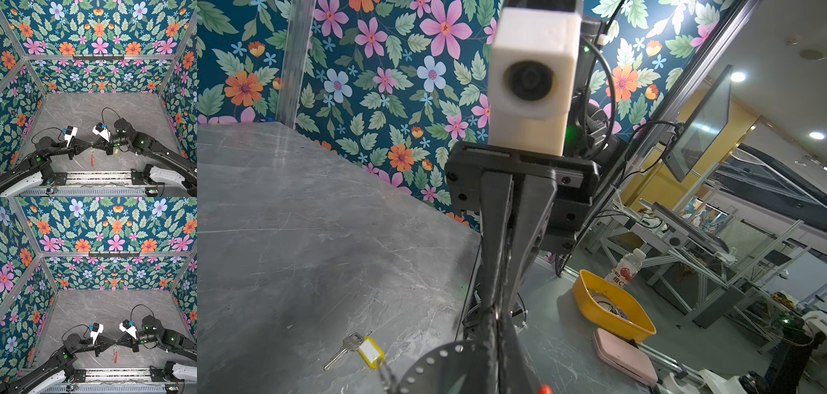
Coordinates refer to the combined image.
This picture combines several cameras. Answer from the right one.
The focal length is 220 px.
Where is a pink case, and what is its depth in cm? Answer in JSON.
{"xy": [626, 358], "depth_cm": 55.0}
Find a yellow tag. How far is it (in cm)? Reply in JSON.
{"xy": [372, 353], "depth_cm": 32.3}
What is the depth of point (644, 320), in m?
0.690
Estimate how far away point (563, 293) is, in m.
0.690
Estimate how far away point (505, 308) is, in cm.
10.2
